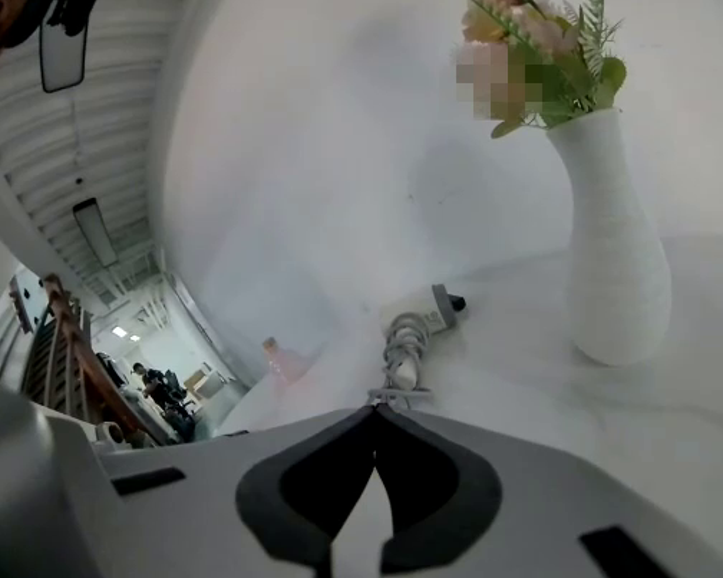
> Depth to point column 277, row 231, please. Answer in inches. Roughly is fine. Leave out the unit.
29
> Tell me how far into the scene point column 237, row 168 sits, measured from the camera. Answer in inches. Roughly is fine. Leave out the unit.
28
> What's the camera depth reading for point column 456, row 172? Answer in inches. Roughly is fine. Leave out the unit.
15
